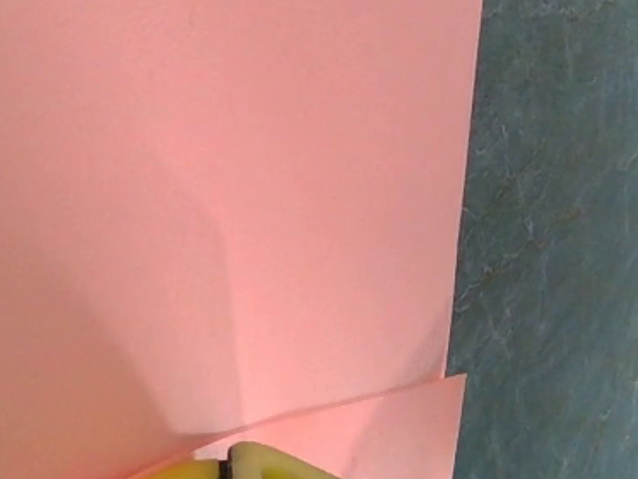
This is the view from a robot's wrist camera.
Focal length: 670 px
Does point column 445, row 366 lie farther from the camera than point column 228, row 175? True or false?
True
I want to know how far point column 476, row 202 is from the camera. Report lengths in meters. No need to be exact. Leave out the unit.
0.15
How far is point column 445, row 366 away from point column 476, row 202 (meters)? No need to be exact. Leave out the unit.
0.04
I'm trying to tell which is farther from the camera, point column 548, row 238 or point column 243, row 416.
point column 548, row 238
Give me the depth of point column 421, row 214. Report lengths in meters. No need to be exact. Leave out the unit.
0.13
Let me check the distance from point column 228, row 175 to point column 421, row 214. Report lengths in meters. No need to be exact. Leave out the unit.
0.05
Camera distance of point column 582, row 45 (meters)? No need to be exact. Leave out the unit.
0.20
